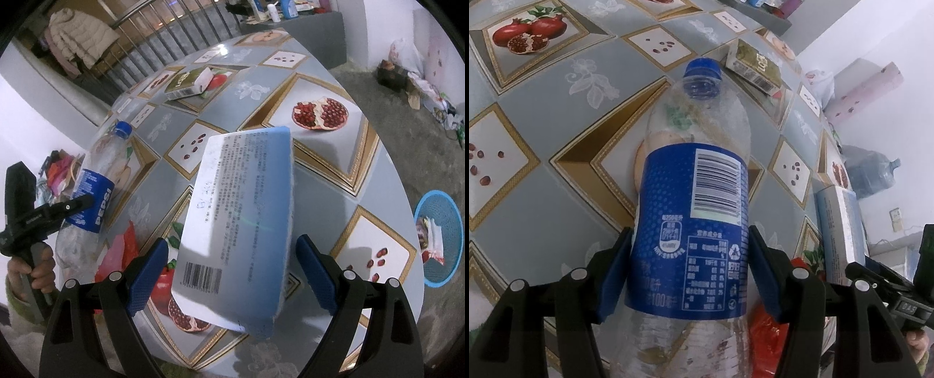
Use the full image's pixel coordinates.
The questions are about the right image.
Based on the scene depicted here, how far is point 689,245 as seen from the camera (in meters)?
0.087

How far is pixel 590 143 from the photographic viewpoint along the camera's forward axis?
0.139 m

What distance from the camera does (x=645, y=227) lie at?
96mm

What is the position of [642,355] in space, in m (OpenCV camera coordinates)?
(-0.023, 0.069, 0.070)

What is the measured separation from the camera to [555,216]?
0.371 feet

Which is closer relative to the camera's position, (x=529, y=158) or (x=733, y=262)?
(x=733, y=262)

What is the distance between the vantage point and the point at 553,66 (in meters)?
0.137

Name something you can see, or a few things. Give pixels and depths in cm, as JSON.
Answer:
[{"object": "plastic bottle", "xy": [693, 207], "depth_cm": 9.3}]

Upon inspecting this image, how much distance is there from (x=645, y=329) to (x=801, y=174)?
0.799 ft

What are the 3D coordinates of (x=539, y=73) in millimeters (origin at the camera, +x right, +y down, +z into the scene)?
(-133, -93, 129)

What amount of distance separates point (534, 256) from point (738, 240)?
115 mm

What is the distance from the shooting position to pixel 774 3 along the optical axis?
84.7 cm

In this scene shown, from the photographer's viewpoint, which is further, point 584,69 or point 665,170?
point 584,69

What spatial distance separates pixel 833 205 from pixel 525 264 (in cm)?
29.5

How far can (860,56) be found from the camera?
1.146 meters

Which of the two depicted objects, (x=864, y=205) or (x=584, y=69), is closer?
(x=584, y=69)

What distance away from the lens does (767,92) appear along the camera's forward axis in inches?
10.63
